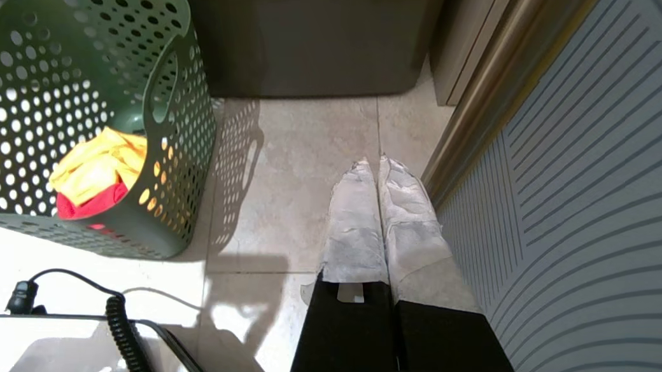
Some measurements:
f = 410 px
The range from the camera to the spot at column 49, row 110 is 70.2 cm.
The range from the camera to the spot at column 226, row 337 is 72.7 cm.
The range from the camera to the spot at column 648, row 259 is 20.1 cm.
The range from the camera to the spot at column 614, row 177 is 22.8 cm.
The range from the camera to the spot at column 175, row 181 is 63.4 cm.
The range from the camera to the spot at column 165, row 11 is 67.4 cm.
